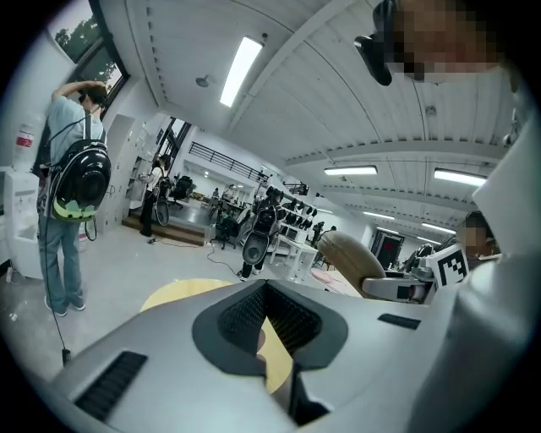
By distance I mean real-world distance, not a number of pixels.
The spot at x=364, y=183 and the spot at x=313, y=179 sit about 6 feet from each other.
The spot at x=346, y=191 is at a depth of 13 feet.
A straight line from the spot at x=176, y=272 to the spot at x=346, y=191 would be 16 feet long.
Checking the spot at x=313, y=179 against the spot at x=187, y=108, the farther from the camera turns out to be the spot at x=313, y=179.
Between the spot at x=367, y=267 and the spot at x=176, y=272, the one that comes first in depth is the spot at x=367, y=267.
